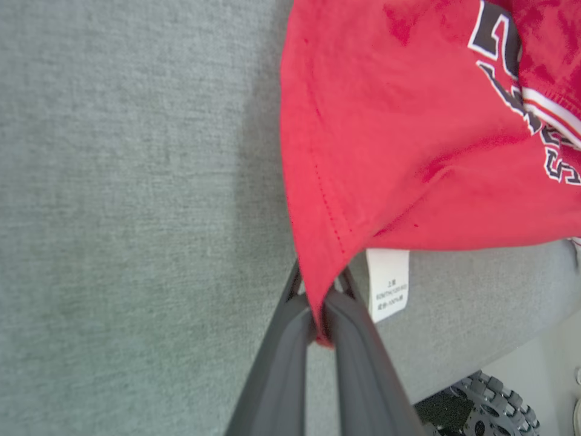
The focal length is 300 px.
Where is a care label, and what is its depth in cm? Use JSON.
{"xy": [387, 261], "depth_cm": 14.1}
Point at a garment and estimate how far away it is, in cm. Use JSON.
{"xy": [460, 147], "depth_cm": 16.3}
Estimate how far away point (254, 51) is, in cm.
11.7
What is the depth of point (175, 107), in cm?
10.0
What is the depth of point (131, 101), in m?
0.095
